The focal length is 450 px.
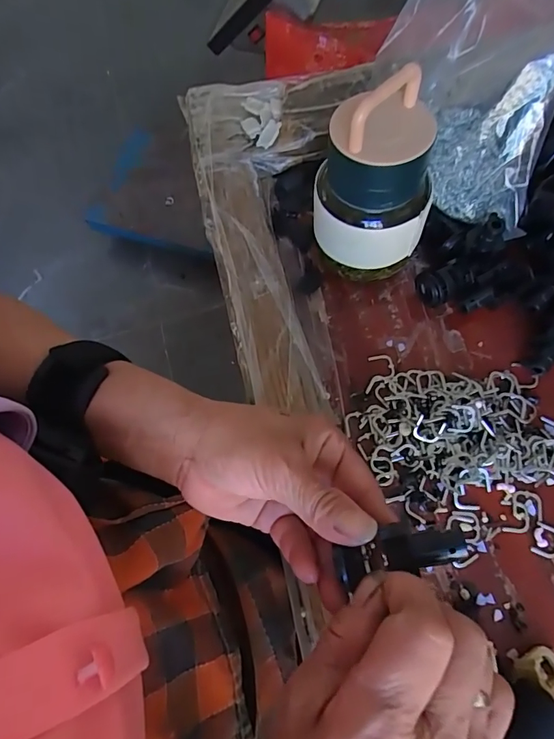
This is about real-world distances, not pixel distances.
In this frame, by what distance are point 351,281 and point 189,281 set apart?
36.10 inches

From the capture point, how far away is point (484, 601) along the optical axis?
0.893 ft

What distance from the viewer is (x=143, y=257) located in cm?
127.5

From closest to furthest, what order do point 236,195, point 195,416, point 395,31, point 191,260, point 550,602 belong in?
point 195,416 < point 550,602 < point 395,31 < point 236,195 < point 191,260

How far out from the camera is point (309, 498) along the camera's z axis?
0.192m

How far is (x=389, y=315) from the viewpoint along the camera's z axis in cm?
34.1

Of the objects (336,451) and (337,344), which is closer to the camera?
(336,451)

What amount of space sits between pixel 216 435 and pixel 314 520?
0.188 feet

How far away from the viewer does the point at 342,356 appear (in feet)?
1.084

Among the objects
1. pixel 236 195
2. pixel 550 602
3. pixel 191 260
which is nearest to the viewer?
pixel 550 602

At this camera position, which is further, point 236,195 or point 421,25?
point 236,195

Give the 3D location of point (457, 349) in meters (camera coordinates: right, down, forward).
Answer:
(0.131, -0.014, 0.329)

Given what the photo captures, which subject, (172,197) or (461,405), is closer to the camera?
(461,405)

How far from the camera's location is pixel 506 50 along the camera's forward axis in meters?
0.307

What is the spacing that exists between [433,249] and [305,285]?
0.330ft

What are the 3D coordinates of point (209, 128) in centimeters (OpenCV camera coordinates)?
(-5.7, -20.5, 38.6)

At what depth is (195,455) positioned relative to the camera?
0.215 meters

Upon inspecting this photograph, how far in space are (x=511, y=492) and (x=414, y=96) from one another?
24.8 cm

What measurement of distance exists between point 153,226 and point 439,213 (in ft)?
3.436

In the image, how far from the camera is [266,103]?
39.3 centimetres

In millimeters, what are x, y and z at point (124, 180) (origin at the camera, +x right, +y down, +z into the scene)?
(-458, -566, 1361)

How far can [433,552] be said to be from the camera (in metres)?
0.185

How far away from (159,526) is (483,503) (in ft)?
0.663
